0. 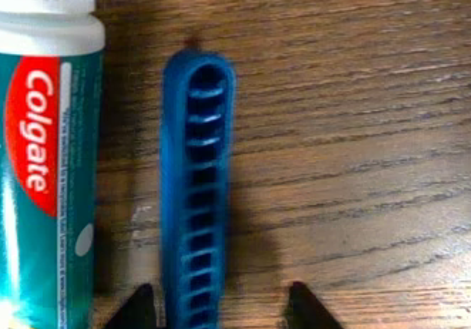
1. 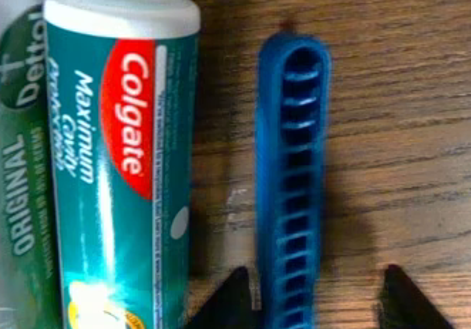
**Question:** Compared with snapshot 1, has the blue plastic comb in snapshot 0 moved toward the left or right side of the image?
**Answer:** Left

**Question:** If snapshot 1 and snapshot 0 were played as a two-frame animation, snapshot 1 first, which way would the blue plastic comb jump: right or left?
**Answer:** Left

